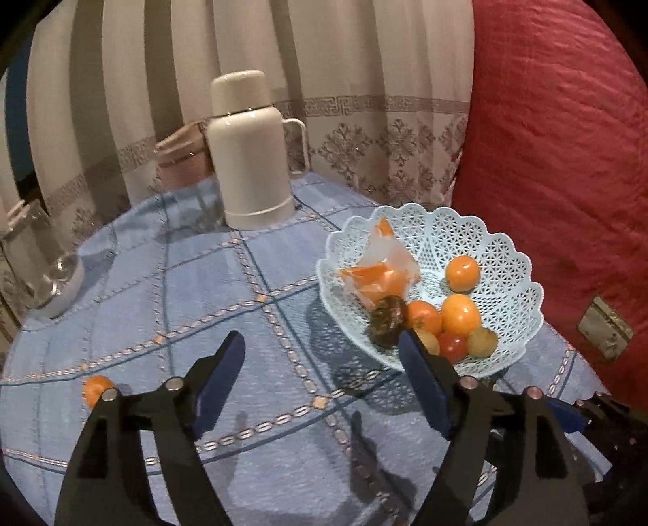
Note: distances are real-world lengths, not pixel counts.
Euclidean the spot at pixel <197, 372>–the spot at pixel <147, 150>: 19.6 in
the spot at pixel <390, 80> camera distance: 21.3 in
the spot at pixel <197, 372> depth estimate: 3.0 in
the spot at pixel <461, 153> z-depth: 34.1 in
